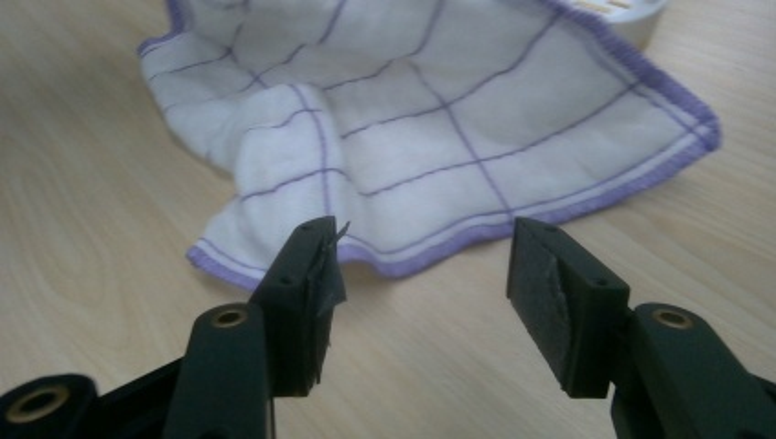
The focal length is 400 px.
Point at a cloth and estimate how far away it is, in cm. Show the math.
Location: (427, 119)
Opposite edges: (185, 144), (718, 144)
Apparent size = 718 - 185 = 533 px
Actual size ≈ 26.7 cm
Depth = focal length · actual size / apparent size = 400 · 26.7 / 533 = 20.0 cm
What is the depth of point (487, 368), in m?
0.145
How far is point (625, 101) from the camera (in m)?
0.190
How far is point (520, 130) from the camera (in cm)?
20.4
